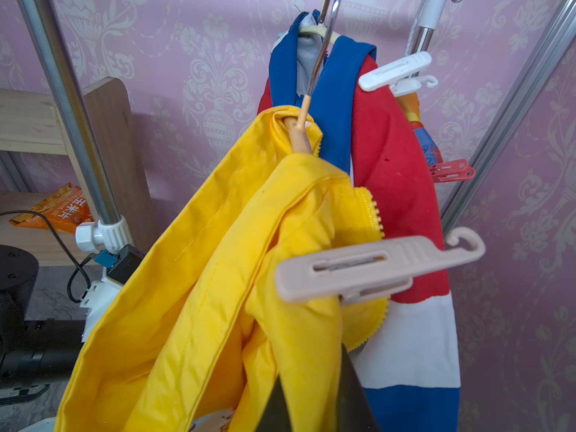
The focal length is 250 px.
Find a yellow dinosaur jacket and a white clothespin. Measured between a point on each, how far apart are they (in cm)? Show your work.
Yellow dinosaur jacket: pixel (296, 199), depth ≈ 9.6 cm
White clothespin: pixel (392, 74), depth ≈ 20.0 cm
Offset in the image plane ≈ 12.2 cm
Depth offset = 20.0 - 9.6 = 10.4 cm
Straight-line distance = √(offset in the image plane² + depth offset²) = √(12.2² + 10.4²) = 16.0 cm
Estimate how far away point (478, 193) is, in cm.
57.1
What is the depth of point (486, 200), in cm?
54.4
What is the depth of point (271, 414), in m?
0.06
